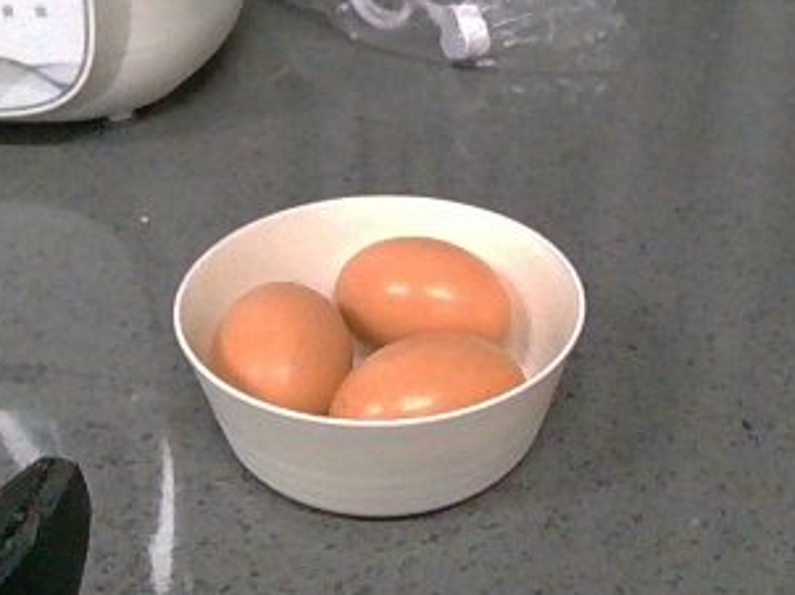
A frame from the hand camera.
(1) For the sentence 'the white bowl at <438, 462> is ___ than the egg at <433, 372>', which word would give a correct statement, bigger or smaller?
Solution: bigger
(2) Would placing the white bowl at <438, 462> require less free space than placing the egg at <433, 372>?
Solution: no
